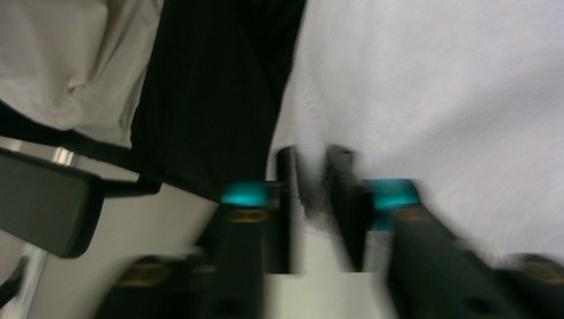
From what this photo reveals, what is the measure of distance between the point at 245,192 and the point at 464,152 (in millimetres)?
129

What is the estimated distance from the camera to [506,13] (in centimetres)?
15.4

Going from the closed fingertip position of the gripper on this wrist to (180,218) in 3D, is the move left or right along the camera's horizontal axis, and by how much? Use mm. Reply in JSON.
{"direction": "left", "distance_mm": 322}

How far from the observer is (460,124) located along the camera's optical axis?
0.504 ft

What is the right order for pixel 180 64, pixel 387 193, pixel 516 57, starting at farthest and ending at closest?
1. pixel 180 64
2. pixel 516 57
3. pixel 387 193

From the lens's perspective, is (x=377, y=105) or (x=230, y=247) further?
(x=377, y=105)

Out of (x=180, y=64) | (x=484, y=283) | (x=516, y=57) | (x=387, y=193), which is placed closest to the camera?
(x=484, y=283)

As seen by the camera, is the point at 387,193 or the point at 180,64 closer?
the point at 387,193

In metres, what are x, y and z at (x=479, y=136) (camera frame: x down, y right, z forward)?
(-0.012, 0.104, 0.151)

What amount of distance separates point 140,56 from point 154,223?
72.9 cm

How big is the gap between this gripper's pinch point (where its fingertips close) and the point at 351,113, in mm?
70

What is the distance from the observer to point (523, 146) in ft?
0.46

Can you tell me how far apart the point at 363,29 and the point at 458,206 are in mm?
111

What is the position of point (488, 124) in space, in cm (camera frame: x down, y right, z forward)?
(-1.8, 10.8, 14.9)

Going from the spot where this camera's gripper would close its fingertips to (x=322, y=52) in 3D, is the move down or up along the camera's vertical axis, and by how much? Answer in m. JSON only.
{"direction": "up", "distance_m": 0.069}

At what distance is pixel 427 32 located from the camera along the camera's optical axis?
0.542ft

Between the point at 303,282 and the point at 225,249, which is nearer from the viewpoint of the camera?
the point at 225,249

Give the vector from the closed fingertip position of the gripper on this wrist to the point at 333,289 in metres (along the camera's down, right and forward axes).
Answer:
(0.061, 0.018, 0.038)

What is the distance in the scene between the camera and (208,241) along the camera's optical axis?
0.230 feet

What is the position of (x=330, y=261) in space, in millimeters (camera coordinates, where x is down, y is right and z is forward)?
(54, 26, 154)

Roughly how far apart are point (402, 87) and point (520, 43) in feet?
0.20

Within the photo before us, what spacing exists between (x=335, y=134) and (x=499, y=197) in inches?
3.39

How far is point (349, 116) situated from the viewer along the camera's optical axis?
16.6 cm

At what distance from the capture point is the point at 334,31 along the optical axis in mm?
168

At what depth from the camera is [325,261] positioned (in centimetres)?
15.4

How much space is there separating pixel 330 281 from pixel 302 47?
13.2 cm

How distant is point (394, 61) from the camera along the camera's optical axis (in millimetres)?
167
